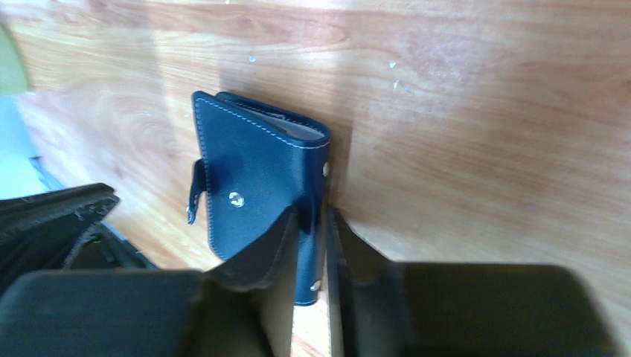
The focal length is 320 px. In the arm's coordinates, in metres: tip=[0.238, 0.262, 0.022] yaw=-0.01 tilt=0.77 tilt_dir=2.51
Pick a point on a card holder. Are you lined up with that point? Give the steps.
Card holder: pixel (261, 166)
Going straight down, the gripper lands at: (315, 204)
Error right in the image ≈ -0.016 m
Error up in the image ≈ 0.023 m
Image right, in the arm's axes = (cos(yaw), sin(yaw)) = (cos(-0.01), sin(-0.01)) = (1.000, -0.010)
Image up, in the arm's axes = (-sin(yaw), cos(yaw)) = (0.010, 1.000)
Move = error right × image right + error up × image up = -0.016 × (1.000, -0.010) + 0.023 × (0.010, 1.000) = (-0.016, 0.023) m
Target = tip + move = (0.238, 0.262) + (-0.016, 0.023) = (0.222, 0.285) m
Distance to move = √((-0.016)² + 0.023²) = 0.028 m
Lined up (within 0.02 m)? 0.028 ≥ 0.02, so no
